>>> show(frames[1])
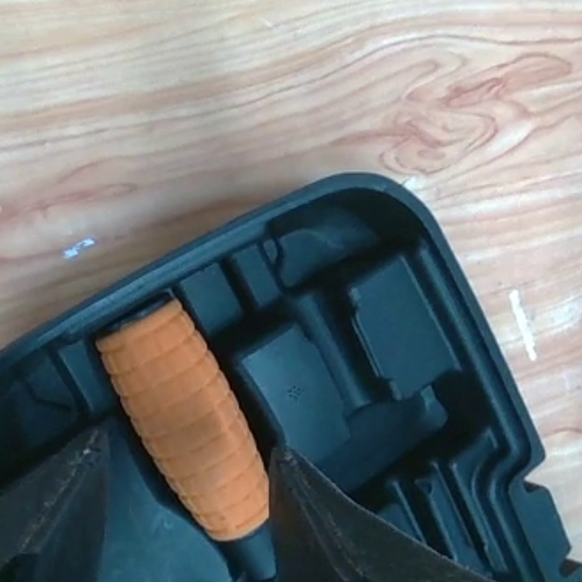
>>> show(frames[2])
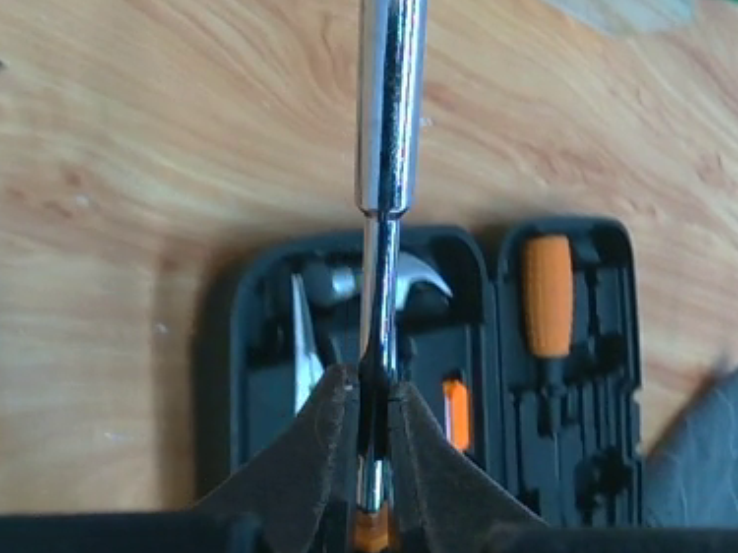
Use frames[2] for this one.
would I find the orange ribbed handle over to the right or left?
right

